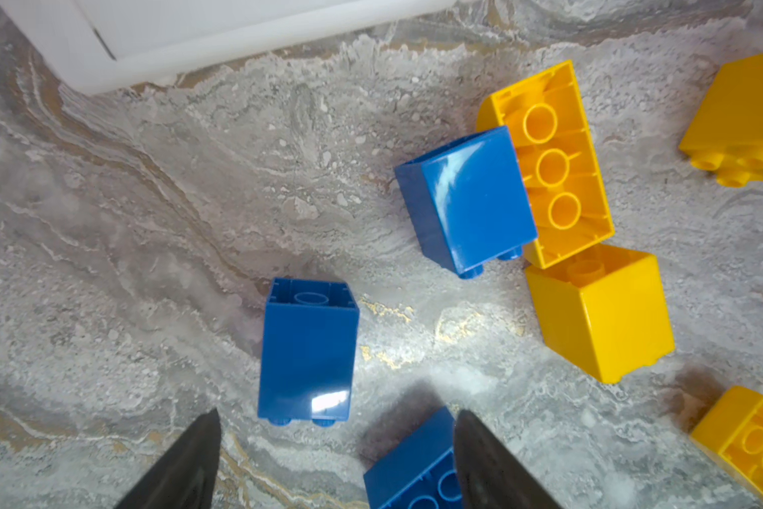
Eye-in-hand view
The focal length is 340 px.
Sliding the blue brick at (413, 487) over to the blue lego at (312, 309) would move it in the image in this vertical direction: up.
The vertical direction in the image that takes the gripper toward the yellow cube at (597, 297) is up.
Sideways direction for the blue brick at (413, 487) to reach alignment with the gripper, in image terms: left.
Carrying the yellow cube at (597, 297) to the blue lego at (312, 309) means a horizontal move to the left in the frame.
